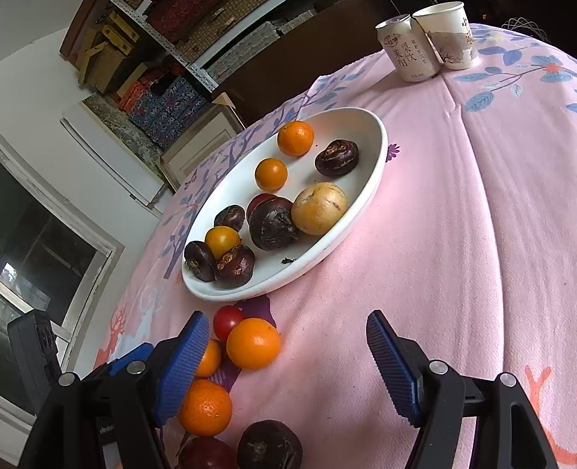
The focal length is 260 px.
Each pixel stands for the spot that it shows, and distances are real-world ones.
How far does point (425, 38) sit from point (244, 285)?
0.36 m

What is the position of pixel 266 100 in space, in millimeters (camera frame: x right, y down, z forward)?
(-99, -613, 1098)

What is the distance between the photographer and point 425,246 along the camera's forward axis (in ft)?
0.49

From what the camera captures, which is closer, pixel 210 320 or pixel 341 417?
pixel 341 417

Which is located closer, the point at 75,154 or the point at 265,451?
the point at 265,451

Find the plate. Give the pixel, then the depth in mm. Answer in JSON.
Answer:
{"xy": [343, 126], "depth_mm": 276}

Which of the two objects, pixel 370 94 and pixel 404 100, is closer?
pixel 404 100

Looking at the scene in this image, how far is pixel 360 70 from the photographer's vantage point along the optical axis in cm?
41.1

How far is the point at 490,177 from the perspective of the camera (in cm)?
13.9

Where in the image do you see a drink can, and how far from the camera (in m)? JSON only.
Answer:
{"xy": [407, 51], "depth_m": 0.246}

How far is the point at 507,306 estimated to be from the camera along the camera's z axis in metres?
0.09

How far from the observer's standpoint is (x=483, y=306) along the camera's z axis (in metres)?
0.10

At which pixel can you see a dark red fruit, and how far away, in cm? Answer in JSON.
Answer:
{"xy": [208, 462], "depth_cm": 11.1}

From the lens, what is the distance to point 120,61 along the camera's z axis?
3.337 ft

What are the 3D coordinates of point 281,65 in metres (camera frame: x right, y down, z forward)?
(-0.031, -0.731, 0.971)

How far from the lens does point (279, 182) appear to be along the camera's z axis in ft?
0.95

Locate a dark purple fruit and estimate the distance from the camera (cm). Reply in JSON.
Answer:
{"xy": [270, 451], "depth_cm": 10.6}

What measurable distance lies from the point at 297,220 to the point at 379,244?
0.201 feet

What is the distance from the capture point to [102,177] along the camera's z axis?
3.928ft

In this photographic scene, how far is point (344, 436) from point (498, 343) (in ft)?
0.30

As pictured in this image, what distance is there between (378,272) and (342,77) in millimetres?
437

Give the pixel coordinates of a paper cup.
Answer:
(450, 36)
